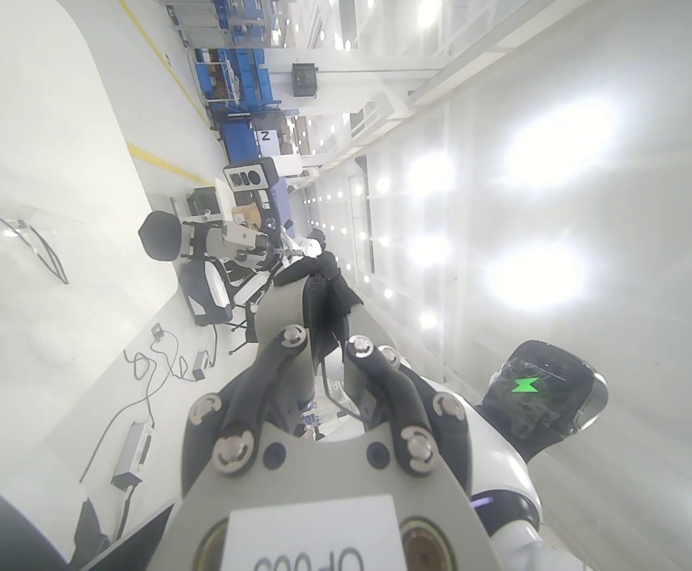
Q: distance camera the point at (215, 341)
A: 2.992 meters
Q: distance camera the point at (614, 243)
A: 3.098 meters
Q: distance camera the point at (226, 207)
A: 2.088 meters
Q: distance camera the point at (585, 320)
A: 3.381 meters
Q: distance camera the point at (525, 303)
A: 3.927 meters
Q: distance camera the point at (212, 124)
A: 5.454 meters
